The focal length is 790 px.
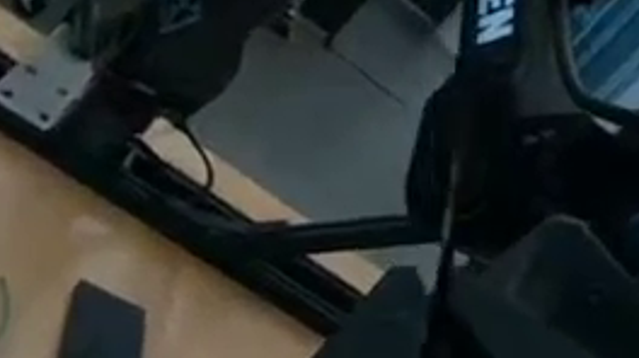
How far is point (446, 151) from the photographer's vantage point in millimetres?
301

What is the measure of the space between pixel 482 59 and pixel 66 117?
41.2cm

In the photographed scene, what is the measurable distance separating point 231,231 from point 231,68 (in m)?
0.15

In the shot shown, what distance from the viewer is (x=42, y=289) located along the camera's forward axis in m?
0.51

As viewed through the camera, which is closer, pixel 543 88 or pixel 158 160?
pixel 543 88

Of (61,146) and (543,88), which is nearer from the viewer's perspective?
(543,88)

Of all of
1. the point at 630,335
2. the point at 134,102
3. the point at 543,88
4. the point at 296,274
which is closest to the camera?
the point at 630,335

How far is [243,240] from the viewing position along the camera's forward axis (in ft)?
2.17

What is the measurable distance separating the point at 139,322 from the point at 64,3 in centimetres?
255.1

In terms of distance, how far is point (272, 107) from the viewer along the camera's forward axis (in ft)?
10.82

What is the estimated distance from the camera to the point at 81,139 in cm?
62.3

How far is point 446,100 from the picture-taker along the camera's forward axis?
31.5cm

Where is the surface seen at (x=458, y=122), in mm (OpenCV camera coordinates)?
(54, -22, 301)

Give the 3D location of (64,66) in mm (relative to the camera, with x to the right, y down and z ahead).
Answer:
(-222, -99, 696)

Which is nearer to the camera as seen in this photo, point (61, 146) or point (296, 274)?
point (61, 146)

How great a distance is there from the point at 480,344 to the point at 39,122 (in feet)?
1.90

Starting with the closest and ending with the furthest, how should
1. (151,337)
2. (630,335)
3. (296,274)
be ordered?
1. (630,335)
2. (151,337)
3. (296,274)

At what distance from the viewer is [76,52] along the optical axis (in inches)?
28.50

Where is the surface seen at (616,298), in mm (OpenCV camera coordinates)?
(62, 25, 159)

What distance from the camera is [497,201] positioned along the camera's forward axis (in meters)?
0.28

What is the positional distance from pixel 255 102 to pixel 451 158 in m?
2.96

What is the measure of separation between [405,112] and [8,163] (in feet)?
13.13

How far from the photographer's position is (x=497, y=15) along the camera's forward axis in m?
0.32
